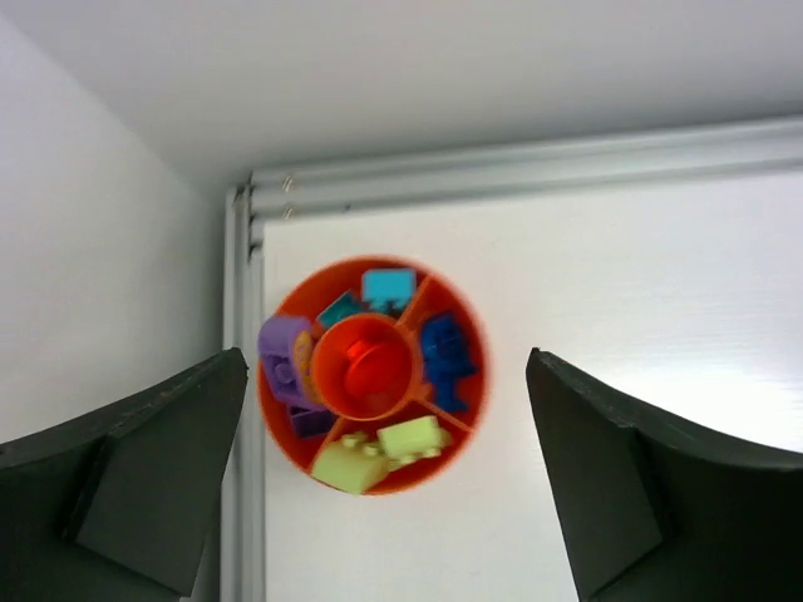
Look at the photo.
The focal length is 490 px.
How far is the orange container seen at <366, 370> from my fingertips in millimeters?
About 204 mm.
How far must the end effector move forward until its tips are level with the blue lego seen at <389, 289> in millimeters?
That'd be 131 mm.
